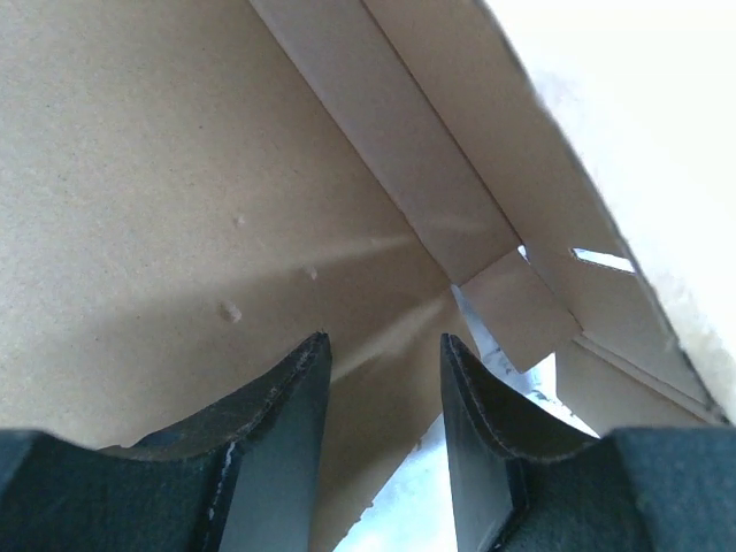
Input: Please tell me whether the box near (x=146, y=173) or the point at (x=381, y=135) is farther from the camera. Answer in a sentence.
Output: Of the two, the box near (x=146, y=173) and the point at (x=381, y=135), the farther is the point at (x=381, y=135).
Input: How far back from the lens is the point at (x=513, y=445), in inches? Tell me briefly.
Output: The camera is separated from the point at (x=513, y=445) by 2.6in.
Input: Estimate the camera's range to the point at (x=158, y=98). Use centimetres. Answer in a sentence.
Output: The range from the camera to the point at (x=158, y=98) is 14.3cm.
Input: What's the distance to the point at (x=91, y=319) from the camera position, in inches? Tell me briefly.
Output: The point at (x=91, y=319) is at a depth of 5.0in.
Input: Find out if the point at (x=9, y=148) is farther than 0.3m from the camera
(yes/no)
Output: No
